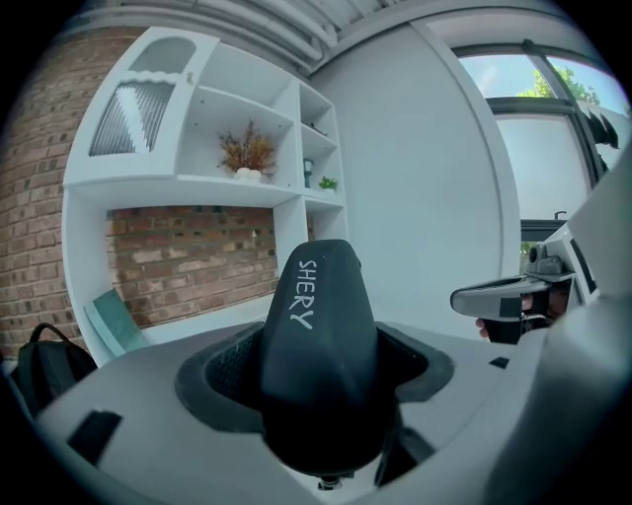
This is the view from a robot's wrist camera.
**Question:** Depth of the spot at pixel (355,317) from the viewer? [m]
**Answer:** 0.094

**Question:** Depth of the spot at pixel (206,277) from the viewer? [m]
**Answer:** 0.544

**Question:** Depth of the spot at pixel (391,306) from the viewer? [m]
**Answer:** 0.767

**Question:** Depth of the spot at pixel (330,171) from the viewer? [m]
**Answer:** 0.749

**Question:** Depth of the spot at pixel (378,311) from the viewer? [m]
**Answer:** 0.816

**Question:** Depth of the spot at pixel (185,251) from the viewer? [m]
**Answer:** 0.482

